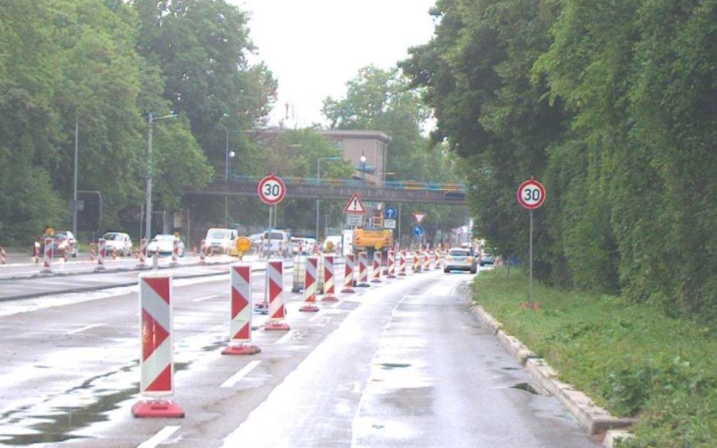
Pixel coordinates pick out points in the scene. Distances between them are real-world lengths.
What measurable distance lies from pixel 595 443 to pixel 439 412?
346 cm

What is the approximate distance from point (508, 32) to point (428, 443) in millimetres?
55774

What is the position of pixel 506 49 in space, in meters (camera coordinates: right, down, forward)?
(4.39, -5.14, 75.04)

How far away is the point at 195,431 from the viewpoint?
20.5 metres

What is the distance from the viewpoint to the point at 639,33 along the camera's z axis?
3852 centimetres

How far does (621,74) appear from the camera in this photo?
39650 mm

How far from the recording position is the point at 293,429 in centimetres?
2111

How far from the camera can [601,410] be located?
73.6ft

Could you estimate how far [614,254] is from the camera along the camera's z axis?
57.2 metres

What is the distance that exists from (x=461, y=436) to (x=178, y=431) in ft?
7.53

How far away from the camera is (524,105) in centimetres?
7254

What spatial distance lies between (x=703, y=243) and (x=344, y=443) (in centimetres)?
2168

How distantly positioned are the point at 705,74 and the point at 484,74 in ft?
127

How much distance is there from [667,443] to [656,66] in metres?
21.5

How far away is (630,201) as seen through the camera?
59283 mm

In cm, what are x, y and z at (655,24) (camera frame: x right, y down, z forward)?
(448, -299, 3817)

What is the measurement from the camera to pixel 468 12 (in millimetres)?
79016

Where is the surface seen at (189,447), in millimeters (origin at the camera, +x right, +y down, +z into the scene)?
(-1243, 1639, 18653)
